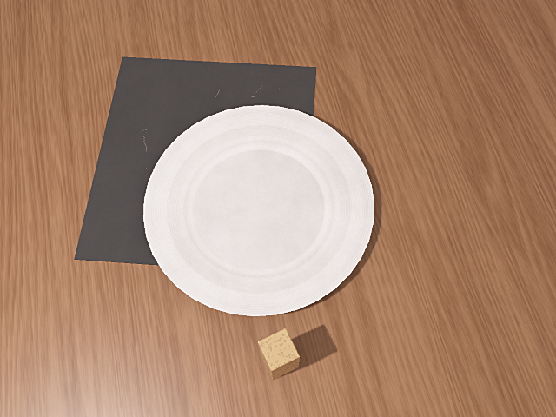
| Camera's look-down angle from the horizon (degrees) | 66 |
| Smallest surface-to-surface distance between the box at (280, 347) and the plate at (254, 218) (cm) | 2.5 |
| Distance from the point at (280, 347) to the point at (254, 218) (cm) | 16.5 |
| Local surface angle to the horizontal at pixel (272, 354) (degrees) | 0 |
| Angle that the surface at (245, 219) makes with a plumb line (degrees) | 90 |
